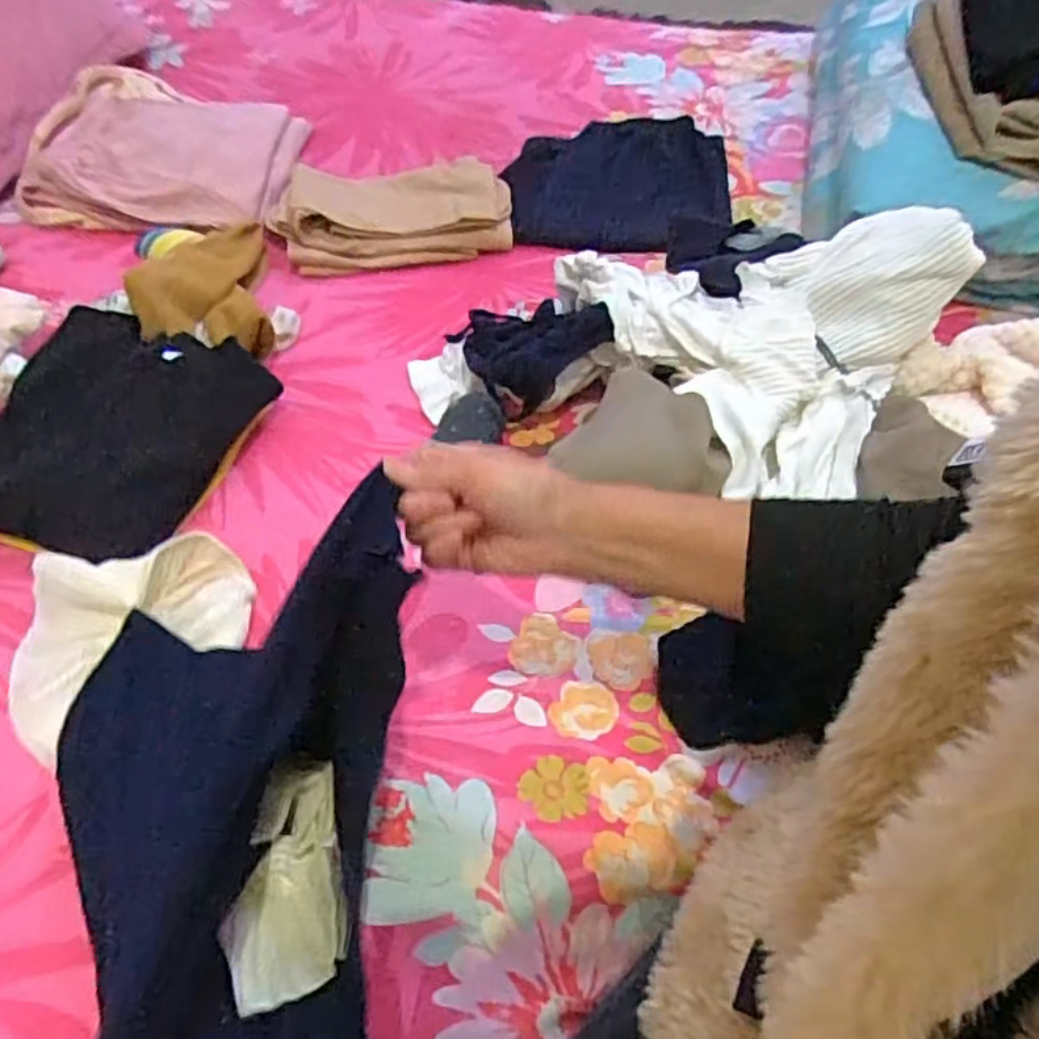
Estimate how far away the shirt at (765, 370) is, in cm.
71.6
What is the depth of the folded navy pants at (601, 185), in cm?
99.4
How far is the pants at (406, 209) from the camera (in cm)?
92.9
